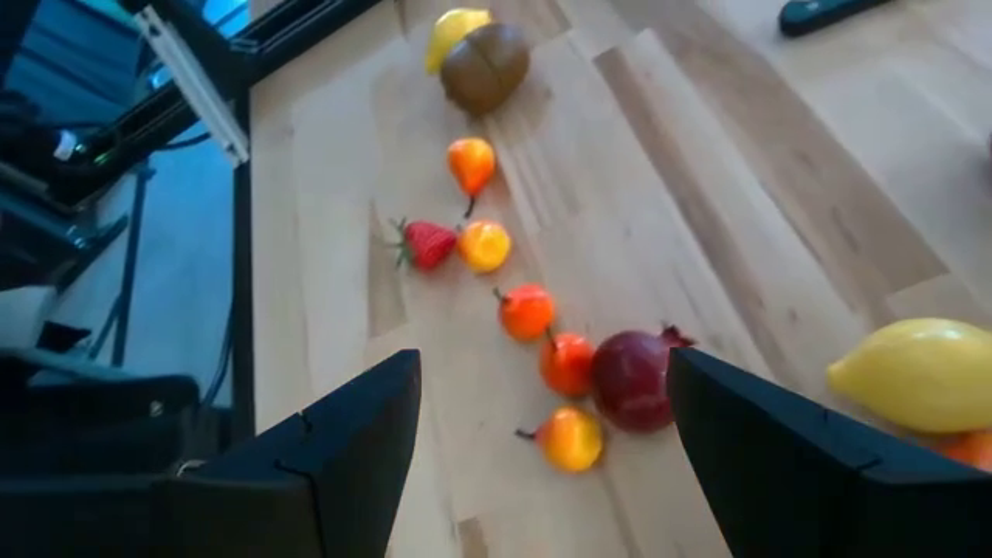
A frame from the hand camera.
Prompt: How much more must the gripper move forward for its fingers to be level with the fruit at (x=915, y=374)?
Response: 68 millimeters

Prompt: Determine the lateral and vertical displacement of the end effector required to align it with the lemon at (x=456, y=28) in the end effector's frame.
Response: Left by 47 millimeters; up by 99 millimeters

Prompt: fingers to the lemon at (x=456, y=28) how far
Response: 325 millimeters

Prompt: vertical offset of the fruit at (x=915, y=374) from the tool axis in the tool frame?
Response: Down by 44 millimeters

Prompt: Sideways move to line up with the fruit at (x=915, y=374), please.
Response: Right by 144 millimeters

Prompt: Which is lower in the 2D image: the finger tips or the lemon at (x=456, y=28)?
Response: The finger tips

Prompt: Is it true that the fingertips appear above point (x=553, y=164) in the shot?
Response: No

